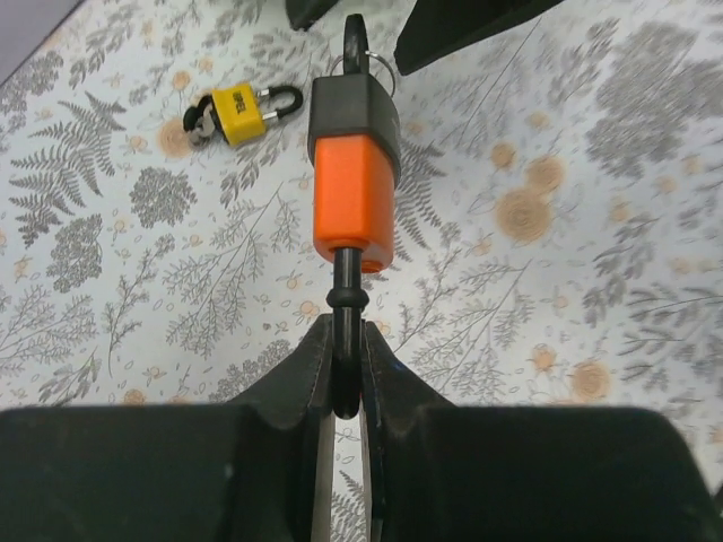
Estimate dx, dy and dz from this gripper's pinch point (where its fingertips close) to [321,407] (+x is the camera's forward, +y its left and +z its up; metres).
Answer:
(-0.066, 0.005, -0.007)

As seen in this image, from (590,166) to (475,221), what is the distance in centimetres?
10.9

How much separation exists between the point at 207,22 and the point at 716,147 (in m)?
0.470

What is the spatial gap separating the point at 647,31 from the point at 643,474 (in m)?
0.489

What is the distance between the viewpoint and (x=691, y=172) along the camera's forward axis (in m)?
0.364

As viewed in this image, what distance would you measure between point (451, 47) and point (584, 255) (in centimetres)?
21.8

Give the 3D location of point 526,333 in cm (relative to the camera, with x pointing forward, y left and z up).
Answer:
(35.2, -13.9, -4.7)

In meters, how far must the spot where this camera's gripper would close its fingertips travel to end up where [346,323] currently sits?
0.039

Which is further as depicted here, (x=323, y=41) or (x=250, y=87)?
(x=323, y=41)

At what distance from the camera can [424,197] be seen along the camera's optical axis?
37.8cm

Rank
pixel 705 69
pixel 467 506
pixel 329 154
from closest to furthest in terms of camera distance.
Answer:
pixel 467 506, pixel 329 154, pixel 705 69

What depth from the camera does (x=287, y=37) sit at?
41.5 cm

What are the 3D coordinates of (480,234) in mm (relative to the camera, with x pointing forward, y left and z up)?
(368, -106, 34)

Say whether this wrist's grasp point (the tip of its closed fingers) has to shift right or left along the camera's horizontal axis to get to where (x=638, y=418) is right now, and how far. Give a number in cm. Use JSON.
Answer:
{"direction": "right", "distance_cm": 2.3}

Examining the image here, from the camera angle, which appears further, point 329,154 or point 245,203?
point 245,203

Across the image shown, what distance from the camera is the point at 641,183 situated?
1.200 ft

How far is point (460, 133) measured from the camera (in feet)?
1.263

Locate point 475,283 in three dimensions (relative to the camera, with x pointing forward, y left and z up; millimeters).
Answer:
(362, -100, -7)

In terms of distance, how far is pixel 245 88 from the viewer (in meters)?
0.382

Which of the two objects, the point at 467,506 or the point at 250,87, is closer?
the point at 467,506

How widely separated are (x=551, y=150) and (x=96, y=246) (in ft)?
1.337

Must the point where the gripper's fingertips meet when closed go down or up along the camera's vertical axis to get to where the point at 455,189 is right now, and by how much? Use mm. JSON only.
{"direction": "up", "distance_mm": 91}

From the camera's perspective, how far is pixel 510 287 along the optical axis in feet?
1.178

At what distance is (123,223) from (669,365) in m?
0.469

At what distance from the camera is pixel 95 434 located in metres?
0.033

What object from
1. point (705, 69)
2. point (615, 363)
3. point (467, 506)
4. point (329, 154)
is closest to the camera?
point (467, 506)

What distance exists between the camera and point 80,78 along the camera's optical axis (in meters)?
0.425
